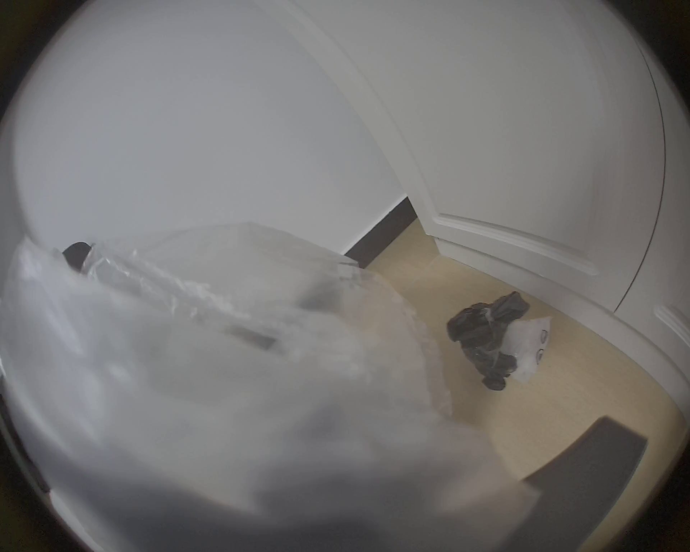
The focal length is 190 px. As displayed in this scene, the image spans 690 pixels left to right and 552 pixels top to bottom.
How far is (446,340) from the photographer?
321 mm

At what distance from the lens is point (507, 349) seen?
0.622 ft

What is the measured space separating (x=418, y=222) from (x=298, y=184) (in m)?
0.418

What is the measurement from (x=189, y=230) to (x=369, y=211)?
53.0cm

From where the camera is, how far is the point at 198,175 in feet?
1.160

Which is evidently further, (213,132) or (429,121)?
(213,132)

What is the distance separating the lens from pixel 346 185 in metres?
0.512

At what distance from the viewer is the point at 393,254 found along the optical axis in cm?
59.2

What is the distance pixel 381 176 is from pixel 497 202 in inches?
16.31

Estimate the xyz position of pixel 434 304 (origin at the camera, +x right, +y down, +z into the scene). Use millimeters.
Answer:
(200, 63, 390)

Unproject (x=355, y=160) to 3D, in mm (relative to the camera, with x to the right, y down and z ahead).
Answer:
(32, -339, 491)

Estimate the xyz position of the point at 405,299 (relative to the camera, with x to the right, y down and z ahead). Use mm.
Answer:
(150, 58, 449)

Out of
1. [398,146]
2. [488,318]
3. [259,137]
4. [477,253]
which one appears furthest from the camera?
[259,137]

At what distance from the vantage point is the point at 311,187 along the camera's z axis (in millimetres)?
478

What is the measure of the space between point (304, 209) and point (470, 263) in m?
0.444

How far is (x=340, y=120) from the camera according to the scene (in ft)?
1.398

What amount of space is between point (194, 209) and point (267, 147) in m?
0.247

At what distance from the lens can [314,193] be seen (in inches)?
19.20

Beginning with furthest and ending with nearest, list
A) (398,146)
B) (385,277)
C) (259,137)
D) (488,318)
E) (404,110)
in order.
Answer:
(385,277)
(259,137)
(398,146)
(404,110)
(488,318)

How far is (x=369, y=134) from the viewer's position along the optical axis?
468mm

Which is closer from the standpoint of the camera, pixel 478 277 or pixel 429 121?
pixel 429 121

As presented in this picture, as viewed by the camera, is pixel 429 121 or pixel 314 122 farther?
pixel 314 122

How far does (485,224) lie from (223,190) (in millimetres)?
572
